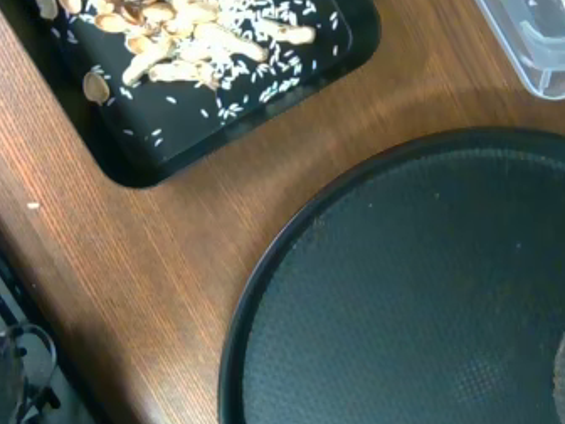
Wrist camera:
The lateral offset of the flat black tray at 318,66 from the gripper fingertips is 1.6 cm right.
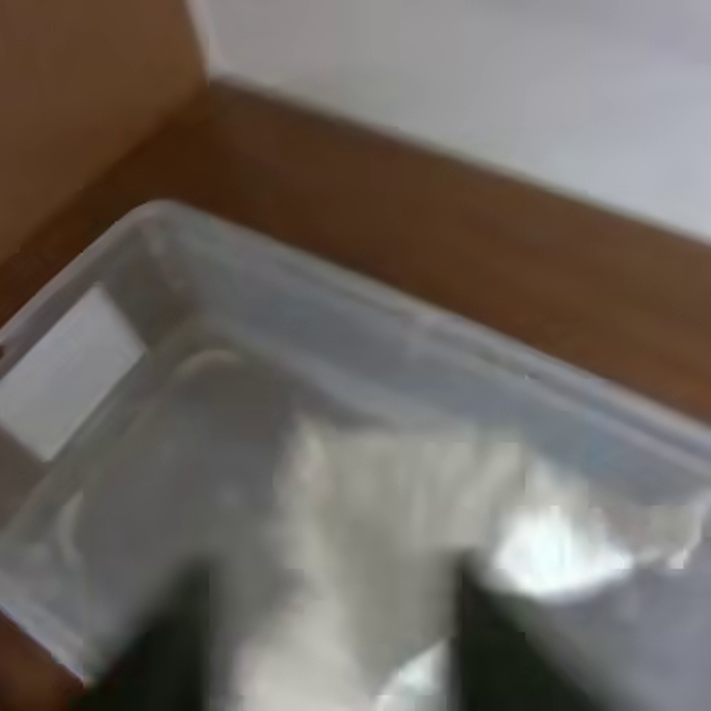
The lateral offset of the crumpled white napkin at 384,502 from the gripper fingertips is 2.5 cm right.
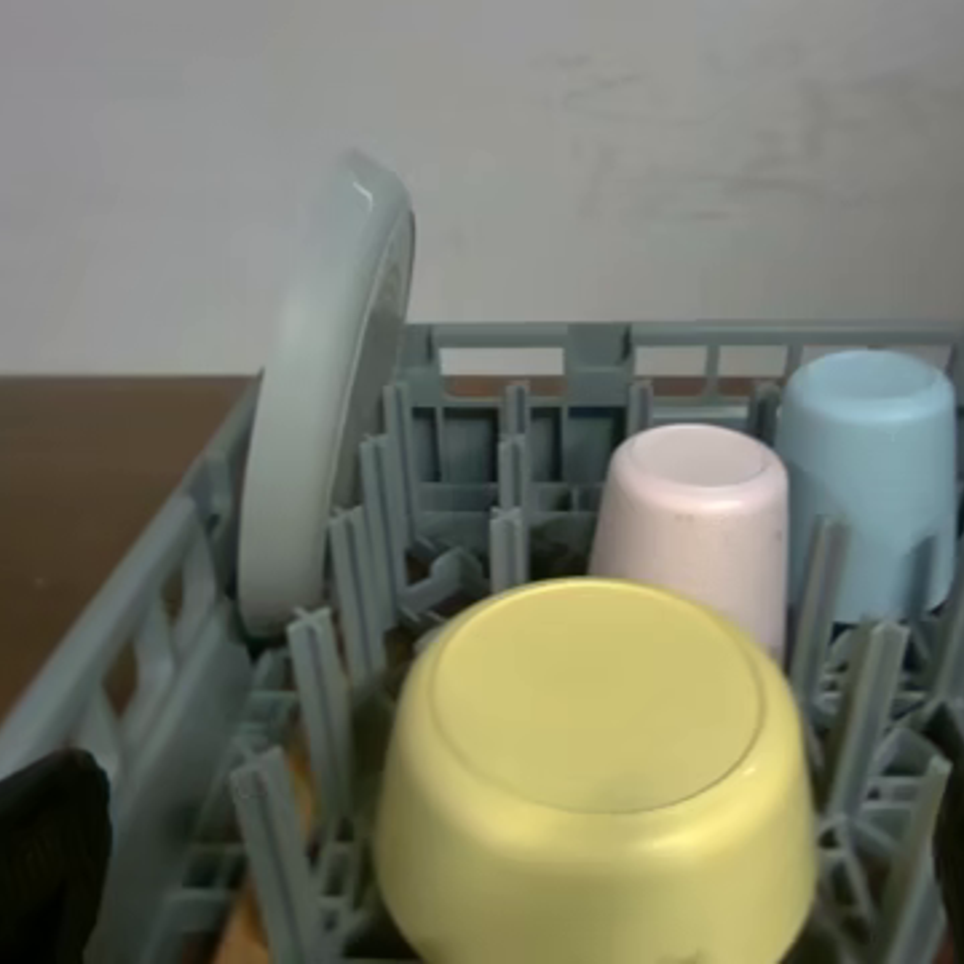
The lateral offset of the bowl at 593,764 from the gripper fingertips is 1.6 cm right.
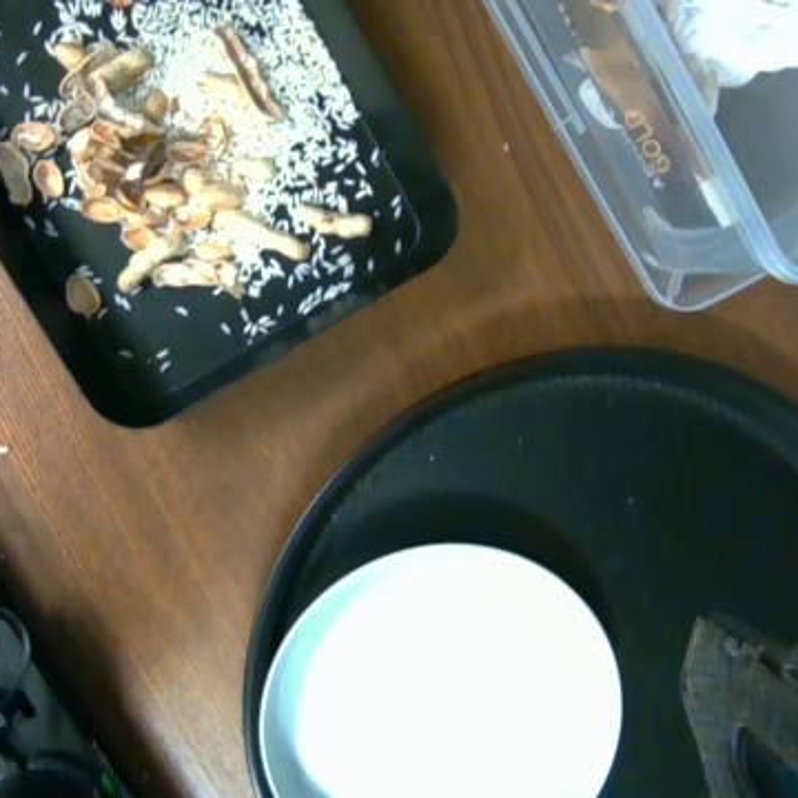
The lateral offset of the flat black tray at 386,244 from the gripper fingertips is 2.1 cm right.
